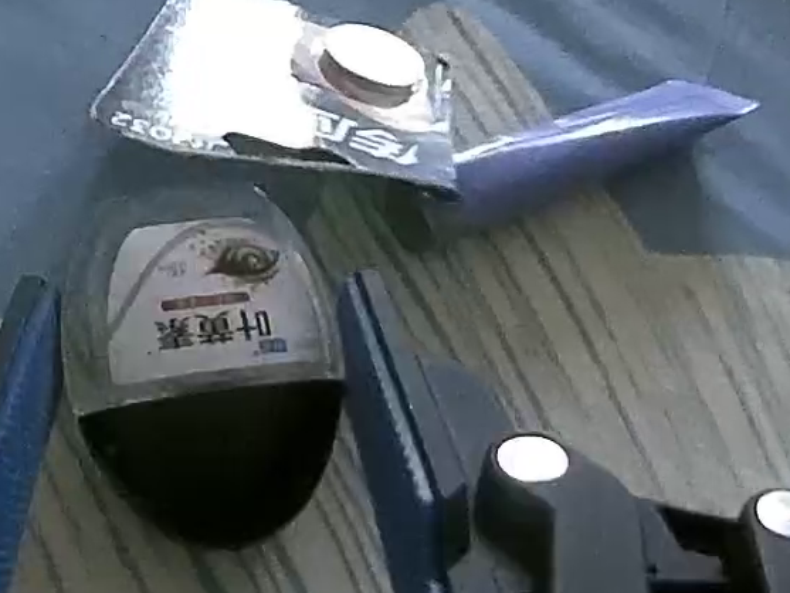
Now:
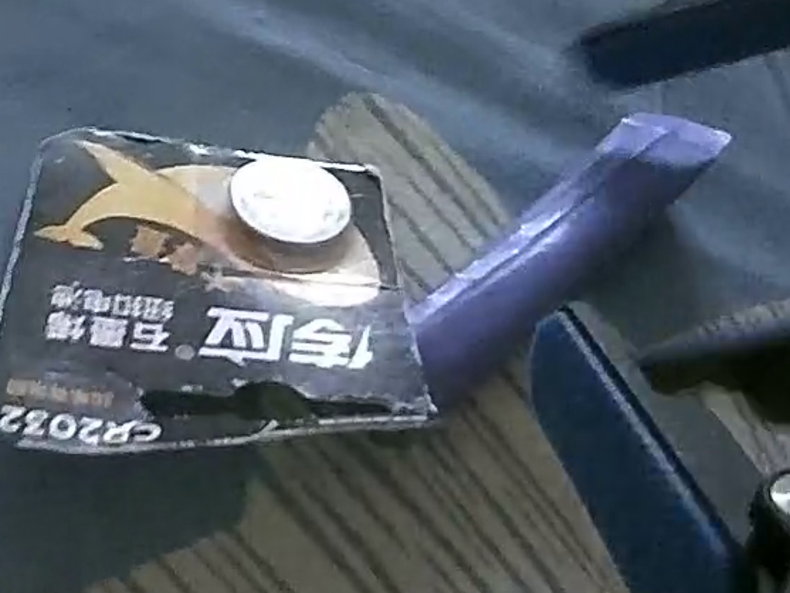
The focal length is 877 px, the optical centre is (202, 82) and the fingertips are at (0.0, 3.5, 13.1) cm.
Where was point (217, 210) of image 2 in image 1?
[313, 50]
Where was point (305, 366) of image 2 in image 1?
[361, 151]
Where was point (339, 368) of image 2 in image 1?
[388, 159]
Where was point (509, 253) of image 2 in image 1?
[546, 140]
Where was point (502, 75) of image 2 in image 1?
[568, 23]
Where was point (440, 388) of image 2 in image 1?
[467, 201]
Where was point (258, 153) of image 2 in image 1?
[354, 22]
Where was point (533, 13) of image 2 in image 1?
out of view
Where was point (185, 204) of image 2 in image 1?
[289, 39]
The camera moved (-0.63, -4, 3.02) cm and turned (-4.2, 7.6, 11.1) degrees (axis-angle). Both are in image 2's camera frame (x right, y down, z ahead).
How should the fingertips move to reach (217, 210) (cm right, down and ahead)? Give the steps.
Match in image 1: (313, 50)
Lens distortion: small
Corrected for the turn = (313, 50) rotated by (4.2, -7.6, -11.1) degrees = (183, -23)
Disparity in y = -23 − 210 = -233 px
Pixels from centre = -23 − 82 = -105 px
Depth = (focal length × move down − pixels from centre × move ahead) ÷ disparity = (877 × (-4) − (-105) × 3.02) ÷ (-233) = (-3508 − (-317.1)) ÷ (-233) = -3190.9 ÷ (-233) = 13.7 cm
Right of the camera = (x − centre x) × depth ÷ focal length = (217 − 202) × 13.7 ÷ 877 = 0.2 cm
Down from the camera = (y − centre y) × depth ÷ focal length = (210 − 82) × 13.7 ÷ 877 = 2.0 cm
Offset = (right, down, depth) − fingertips = (0.2, 2.0, 13.7) − (0.0, 3.5, 13.1) = (0.2, -1.5, 0.6) cm
Between the fingers? maybe
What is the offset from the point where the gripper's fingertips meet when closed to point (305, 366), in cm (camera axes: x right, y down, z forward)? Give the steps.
Match in image 1: (361, 151)
Lens distortion: small
Corrected for the turn = (361, 151) rotated by (4.2, -7.6, -11.1) degrees = (247, 66)
Disparity in y = 66 − 366 = -300 px
Pixels from centre = 66 − 82 = -16 px
Depth = (focal length × move down − pixels from centre × move ahead) ÷ disparity = (877 × (-4) − (-16) × 3.02) ÷ (-300) = (-3508 − (-48.32)) ÷ (-300) = -3459.68 ÷ (-300) = 11.5 cm
Right of the camera ≈ 1.4 cm
Down from the camera ≈ 3.9 cm
Offset = (right, down, depth) − fingertips = (1.4, 3.9, 11.5) − (0.0, 3.5, 13.1) = (1.4, 0.4, -1.6) cm
Between the fingers? yes
